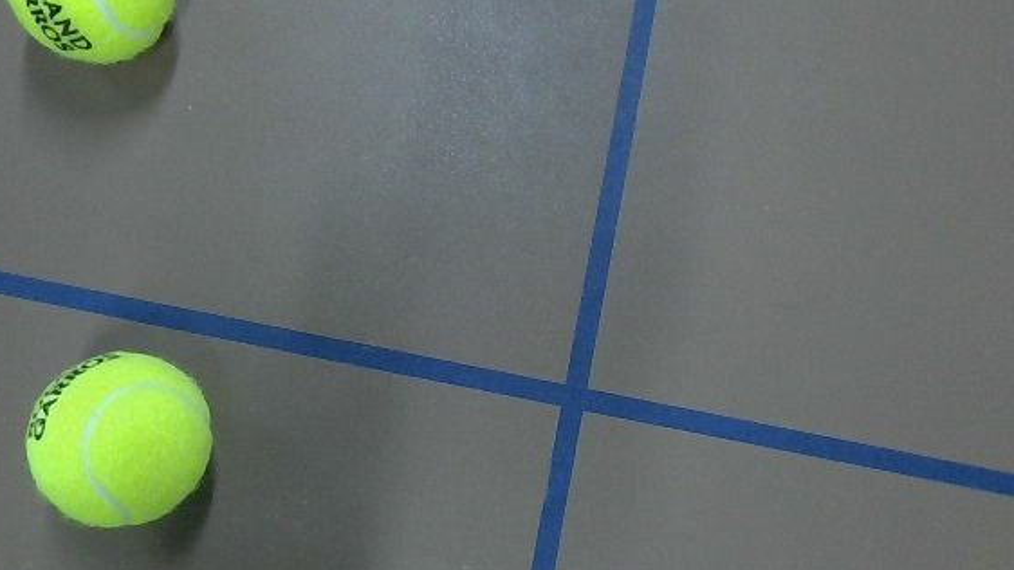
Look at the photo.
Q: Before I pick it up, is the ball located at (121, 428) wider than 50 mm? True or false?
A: true
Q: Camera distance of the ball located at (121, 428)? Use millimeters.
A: 304 mm
